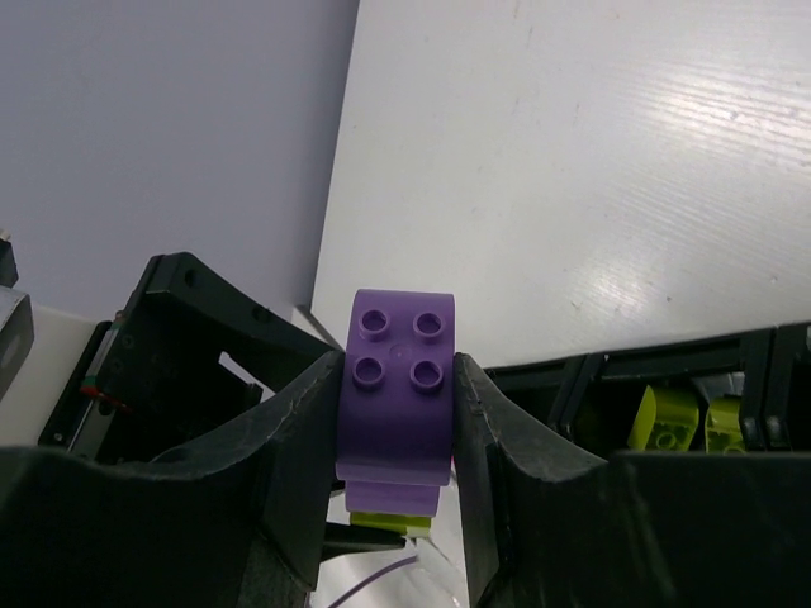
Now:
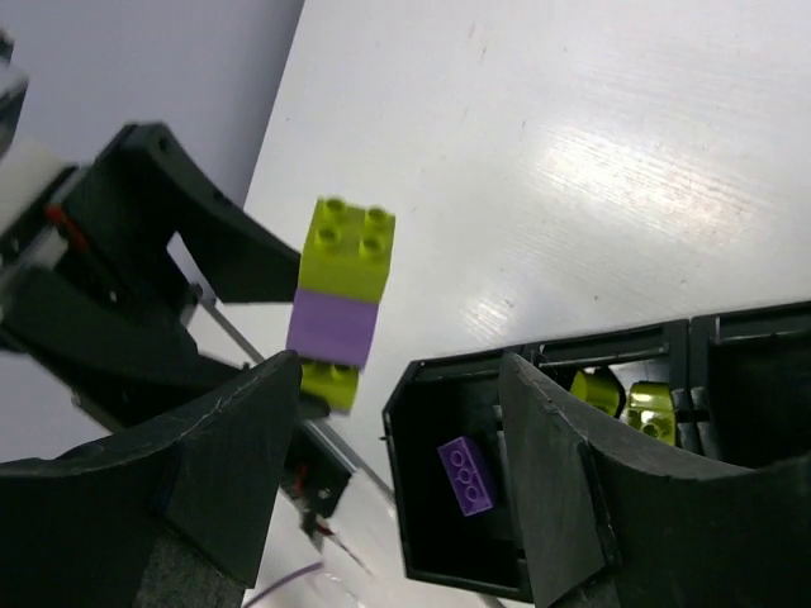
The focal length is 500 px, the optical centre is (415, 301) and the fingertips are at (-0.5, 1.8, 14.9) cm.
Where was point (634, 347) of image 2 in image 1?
[705, 360]
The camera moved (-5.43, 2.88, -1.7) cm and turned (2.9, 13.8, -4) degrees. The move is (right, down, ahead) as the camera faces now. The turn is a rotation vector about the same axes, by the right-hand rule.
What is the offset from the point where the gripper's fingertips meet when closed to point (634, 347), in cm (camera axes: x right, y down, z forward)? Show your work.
In image 1: (705, 360)
Lens distortion: small
Corrected for the turn = (705, 360) rotated by (-2.9, -13.8, 4) degrees = (558, 393)
Parallax in x = 558 - 634 = -76 px
Pixels from centre = 558 - 415 = 143 px
Depth = (focal length · move right - pixels from centre · move ahead) / parallax = (500 · (-5.43) - 143 · (-1.7)) / (-76) = (-2715 - (-243.1)) / (-76) = -2471.9 / (-76) = 32.5 cm
Right of the camera ≈ 14.4 cm
Down from the camera ≈ 3.1 cm
From the fingertips = (right, down, depth) - fingertips = (14.4, 3.1, 32.5) - (-0.5, 1.8, 14.9) = (14.9, 1.3, 17.6) cm
Between the fingers? no
